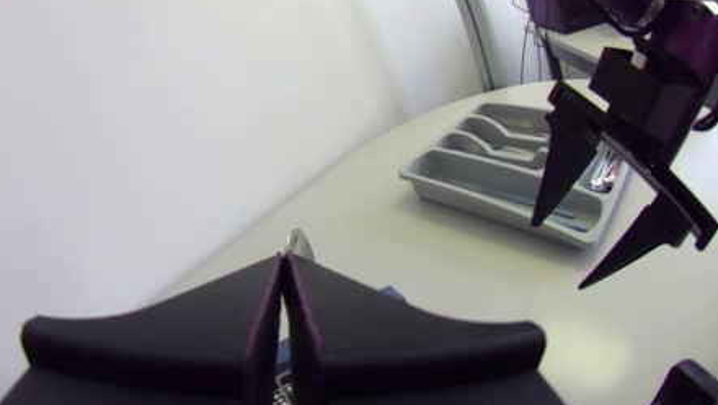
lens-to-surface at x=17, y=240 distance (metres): 0.470
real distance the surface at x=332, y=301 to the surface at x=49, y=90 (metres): 0.704
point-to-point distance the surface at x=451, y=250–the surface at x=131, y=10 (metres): 0.704
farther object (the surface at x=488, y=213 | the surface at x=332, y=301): surface at x=488, y=213
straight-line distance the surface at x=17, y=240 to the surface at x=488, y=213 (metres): 0.824
